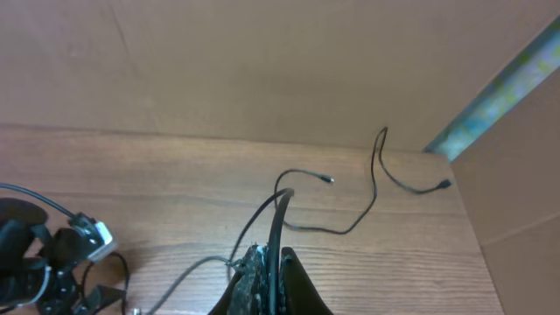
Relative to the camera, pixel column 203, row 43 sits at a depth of 48.1 cm.
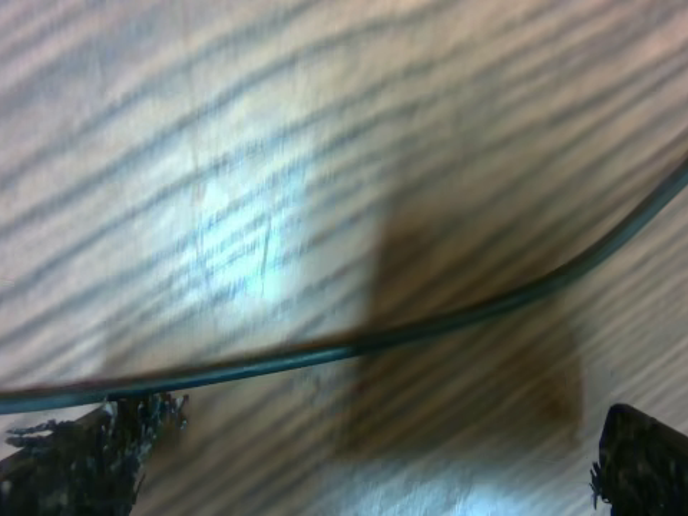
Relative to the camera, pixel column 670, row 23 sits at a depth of 9.6 cm.
